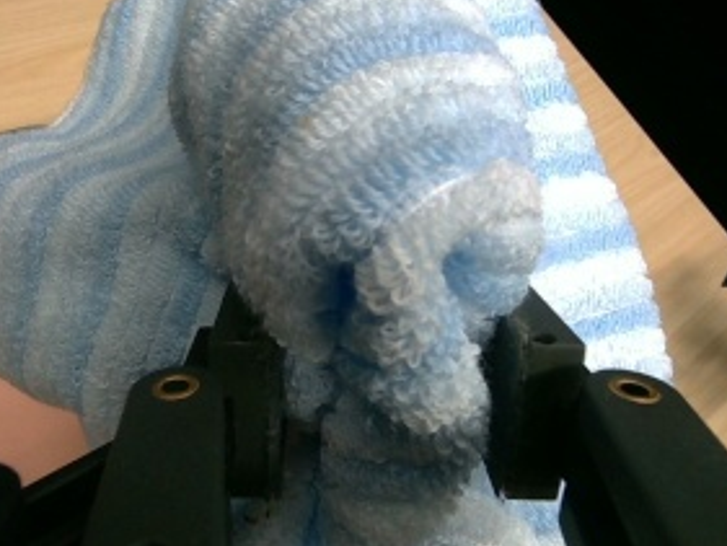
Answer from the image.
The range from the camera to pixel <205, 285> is 10.2 cm.
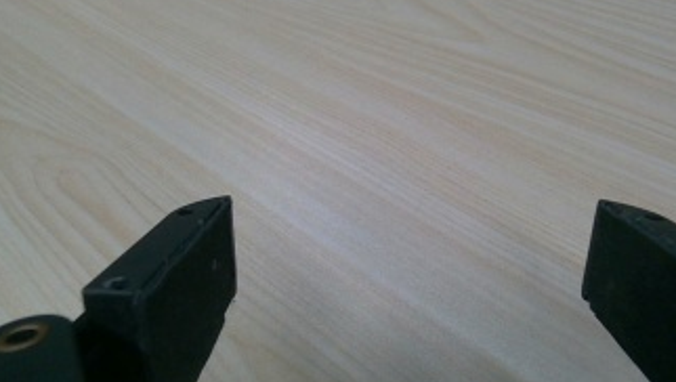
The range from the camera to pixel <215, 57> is 22.1 cm.
